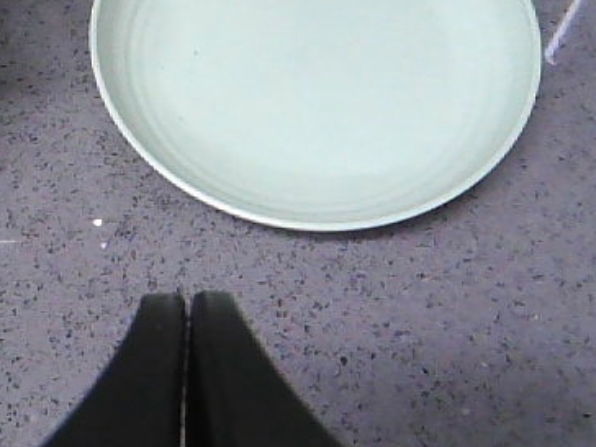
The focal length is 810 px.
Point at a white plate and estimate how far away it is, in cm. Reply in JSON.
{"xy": [315, 38], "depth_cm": 38.0}
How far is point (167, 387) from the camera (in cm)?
9.0
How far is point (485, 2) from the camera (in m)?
0.373
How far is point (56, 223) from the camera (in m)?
0.351
